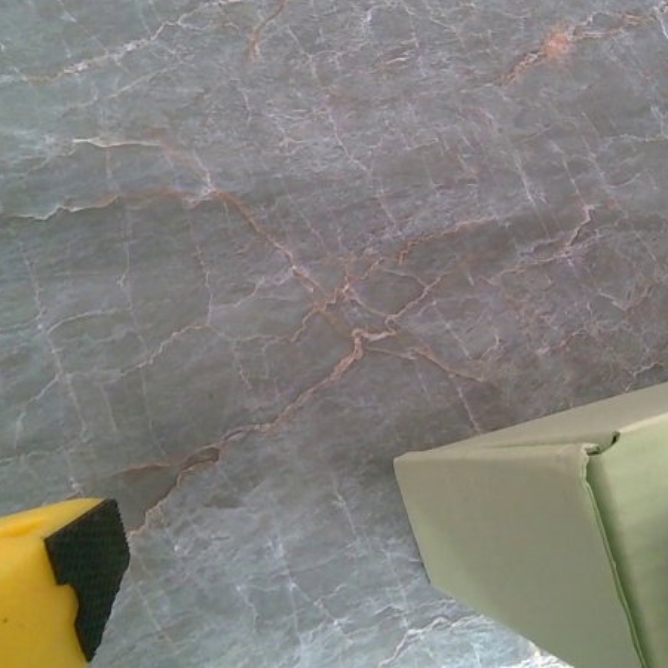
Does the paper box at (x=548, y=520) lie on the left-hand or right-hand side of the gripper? Right
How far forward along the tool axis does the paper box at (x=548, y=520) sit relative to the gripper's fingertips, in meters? 0.008 m
